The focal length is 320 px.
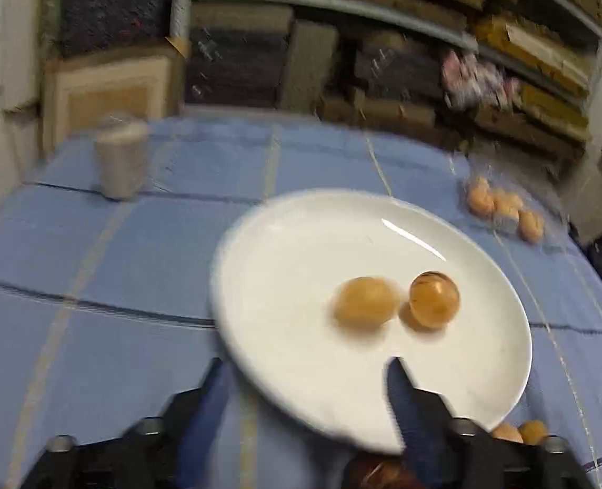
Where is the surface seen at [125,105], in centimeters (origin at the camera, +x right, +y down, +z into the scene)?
(-66.8, -55.0, 103.2)

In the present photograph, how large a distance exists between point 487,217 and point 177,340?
0.428 meters

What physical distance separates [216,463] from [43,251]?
0.256 m

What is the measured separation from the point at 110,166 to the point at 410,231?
0.327 metres

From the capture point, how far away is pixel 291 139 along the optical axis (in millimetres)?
504

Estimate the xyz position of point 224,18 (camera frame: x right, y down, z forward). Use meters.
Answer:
(-0.290, -0.874, 0.990)

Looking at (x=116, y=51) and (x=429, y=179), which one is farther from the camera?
(x=116, y=51)

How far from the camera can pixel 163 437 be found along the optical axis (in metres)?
0.066

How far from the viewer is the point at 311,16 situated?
1046mm

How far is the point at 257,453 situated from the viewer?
15.8cm

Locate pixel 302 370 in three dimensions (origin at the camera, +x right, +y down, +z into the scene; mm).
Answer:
(1, 79, 192)

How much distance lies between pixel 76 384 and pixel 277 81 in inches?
49.21

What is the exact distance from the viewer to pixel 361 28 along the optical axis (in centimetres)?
107.6

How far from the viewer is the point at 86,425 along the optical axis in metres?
0.146

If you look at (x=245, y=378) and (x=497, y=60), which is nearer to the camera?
(x=245, y=378)

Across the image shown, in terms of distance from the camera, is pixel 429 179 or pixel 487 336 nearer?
pixel 487 336

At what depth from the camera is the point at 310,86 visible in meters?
1.199

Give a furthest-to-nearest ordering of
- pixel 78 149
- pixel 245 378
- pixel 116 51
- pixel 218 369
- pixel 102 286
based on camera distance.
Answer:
pixel 116 51, pixel 78 149, pixel 102 286, pixel 245 378, pixel 218 369

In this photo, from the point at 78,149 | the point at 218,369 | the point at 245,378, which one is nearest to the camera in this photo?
the point at 218,369

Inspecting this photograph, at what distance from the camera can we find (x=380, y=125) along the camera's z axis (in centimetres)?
123.3

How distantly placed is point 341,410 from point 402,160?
442 mm

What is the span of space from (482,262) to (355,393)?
0.626 ft

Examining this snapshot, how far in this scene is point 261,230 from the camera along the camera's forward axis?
10.59 inches
